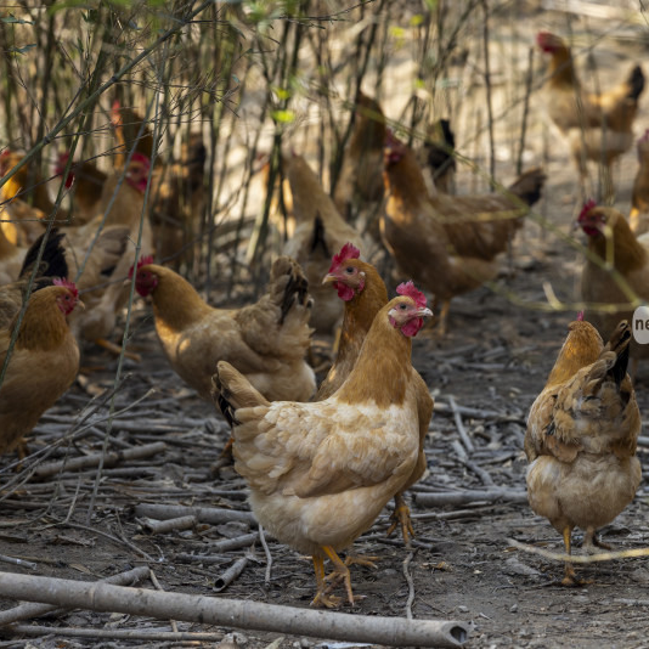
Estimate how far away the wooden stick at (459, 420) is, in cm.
644.5
